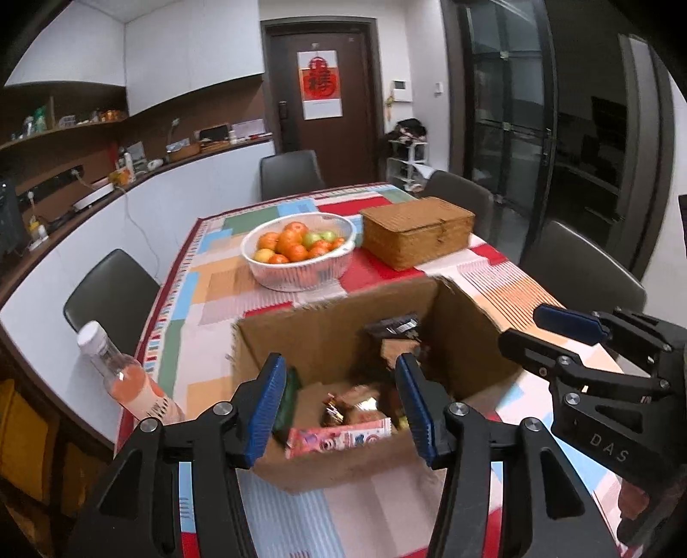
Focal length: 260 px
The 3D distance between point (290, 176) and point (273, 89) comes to 97 cm.
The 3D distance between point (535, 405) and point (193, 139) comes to 238 cm.
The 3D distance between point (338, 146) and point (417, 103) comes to 84 cm.
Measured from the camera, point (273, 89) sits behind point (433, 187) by 73 cm.
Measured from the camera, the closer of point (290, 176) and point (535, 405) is point (535, 405).
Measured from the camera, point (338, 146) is 217 cm away.
